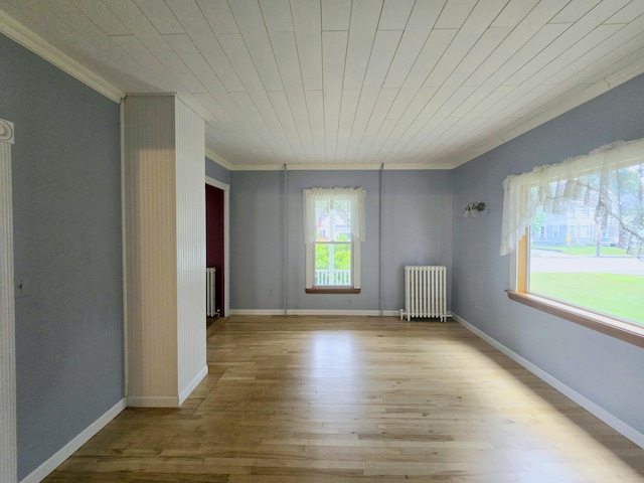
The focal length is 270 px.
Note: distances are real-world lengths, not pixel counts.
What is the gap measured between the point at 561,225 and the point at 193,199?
11.2 ft

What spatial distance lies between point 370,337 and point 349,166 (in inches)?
107

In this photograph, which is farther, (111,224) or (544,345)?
(544,345)

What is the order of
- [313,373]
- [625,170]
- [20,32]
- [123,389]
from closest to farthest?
[20,32]
[625,170]
[123,389]
[313,373]

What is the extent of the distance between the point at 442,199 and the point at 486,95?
101 inches

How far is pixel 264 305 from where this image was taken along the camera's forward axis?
185 inches

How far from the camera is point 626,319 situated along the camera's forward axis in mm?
1986

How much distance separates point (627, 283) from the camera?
2.03 metres

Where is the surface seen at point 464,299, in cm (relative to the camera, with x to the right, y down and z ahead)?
(221, 90, 422)

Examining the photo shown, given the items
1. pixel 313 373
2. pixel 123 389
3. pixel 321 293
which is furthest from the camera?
pixel 321 293

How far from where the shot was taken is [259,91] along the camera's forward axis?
2.10 m

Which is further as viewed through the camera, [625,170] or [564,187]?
[564,187]

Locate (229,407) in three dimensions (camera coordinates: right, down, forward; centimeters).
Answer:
(-76, 137, 225)

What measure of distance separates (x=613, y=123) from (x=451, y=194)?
264cm

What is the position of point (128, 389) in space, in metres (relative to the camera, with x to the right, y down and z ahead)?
(-1.61, 1.23, 2.26)

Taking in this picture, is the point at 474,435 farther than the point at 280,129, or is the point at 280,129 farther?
the point at 280,129

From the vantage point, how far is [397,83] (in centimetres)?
198

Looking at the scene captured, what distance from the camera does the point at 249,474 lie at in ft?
5.29

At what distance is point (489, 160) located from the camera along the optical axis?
11.5 feet

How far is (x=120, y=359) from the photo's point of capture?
7.18 ft

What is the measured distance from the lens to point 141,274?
7.29 feet

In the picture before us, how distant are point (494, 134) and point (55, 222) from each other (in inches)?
160

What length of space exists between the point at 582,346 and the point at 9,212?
156 inches
